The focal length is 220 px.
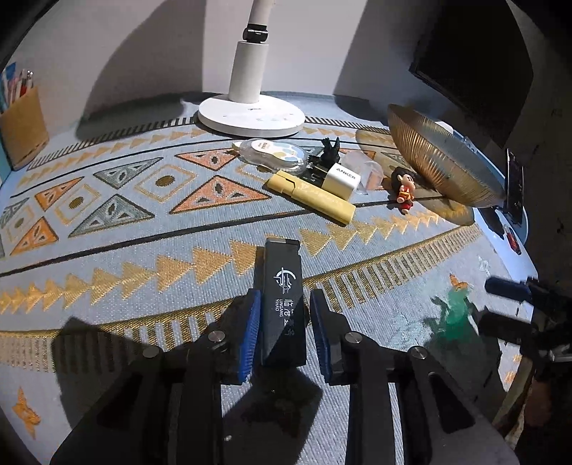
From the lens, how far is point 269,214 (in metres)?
0.174

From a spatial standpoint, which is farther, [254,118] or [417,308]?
[254,118]

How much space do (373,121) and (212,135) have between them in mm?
366

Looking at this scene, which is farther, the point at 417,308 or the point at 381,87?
the point at 381,87

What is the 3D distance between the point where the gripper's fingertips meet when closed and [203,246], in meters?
0.063

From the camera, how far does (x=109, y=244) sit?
12.5 centimetres

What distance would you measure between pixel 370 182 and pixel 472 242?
18.2 centimetres

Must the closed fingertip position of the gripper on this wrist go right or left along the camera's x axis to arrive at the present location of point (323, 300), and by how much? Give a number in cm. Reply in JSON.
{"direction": "right", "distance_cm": 2.1}

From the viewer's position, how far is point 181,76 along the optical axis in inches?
10.46

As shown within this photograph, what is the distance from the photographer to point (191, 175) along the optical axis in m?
0.185

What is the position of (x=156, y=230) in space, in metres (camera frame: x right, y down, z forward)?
(-0.093, -0.006, 0.142)

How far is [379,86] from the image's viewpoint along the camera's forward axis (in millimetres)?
390

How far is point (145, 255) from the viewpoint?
128 mm

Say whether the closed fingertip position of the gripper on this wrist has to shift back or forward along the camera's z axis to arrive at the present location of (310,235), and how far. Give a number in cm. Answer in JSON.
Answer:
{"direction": "forward", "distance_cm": 3.9}

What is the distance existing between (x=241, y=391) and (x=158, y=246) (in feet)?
0.350

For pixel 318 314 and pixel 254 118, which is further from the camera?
pixel 254 118

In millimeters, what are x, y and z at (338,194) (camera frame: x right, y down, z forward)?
(49, -40, 191)

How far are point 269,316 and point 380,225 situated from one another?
0.462 feet

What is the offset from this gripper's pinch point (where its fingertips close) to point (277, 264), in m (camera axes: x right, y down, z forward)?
(-0.003, -0.020, 0.001)

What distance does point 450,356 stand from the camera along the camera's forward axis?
0.122 meters

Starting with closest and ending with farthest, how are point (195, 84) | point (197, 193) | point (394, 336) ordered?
point (394, 336) → point (197, 193) → point (195, 84)

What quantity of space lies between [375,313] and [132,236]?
7.22 inches

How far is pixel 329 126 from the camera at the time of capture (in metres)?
0.326

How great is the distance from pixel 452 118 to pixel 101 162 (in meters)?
0.960

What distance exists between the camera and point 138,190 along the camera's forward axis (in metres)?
0.162

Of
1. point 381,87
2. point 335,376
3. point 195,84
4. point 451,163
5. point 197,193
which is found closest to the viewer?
point 335,376

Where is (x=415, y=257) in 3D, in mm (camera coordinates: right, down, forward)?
(125, 17, 181)
